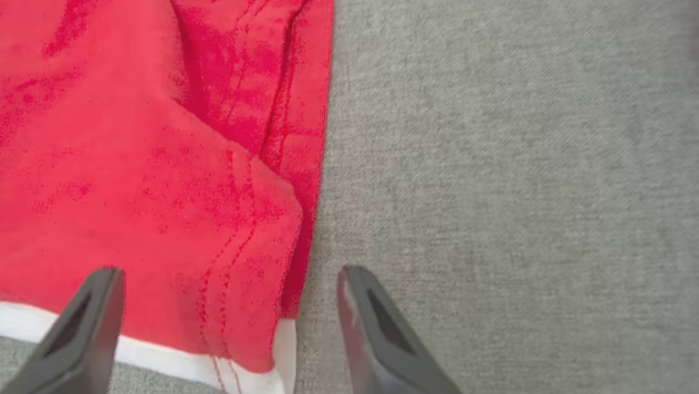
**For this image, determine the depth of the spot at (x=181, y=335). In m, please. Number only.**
0.139

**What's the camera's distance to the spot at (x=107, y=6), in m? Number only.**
0.190

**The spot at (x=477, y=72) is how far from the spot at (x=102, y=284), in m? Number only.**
0.116

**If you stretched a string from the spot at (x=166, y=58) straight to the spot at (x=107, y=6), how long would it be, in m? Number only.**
0.053

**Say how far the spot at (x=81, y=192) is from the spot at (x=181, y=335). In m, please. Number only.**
0.062

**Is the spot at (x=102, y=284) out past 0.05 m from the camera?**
Yes

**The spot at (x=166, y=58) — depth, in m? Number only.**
0.159

